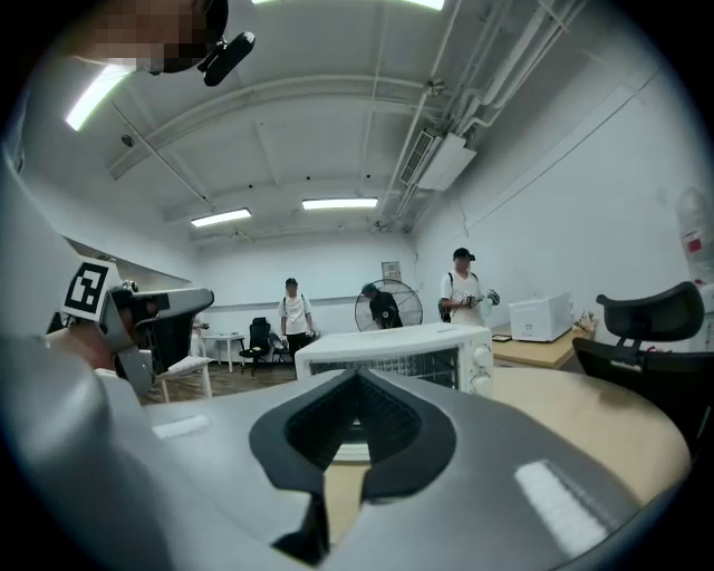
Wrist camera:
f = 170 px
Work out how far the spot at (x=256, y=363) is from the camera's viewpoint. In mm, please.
3115 mm

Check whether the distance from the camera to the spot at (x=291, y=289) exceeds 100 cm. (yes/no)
Yes

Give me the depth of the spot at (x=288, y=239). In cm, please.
395.3 cm

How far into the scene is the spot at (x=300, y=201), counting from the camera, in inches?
126.0 in

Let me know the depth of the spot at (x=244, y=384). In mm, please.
2345 mm

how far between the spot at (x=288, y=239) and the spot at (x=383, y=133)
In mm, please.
3098 mm

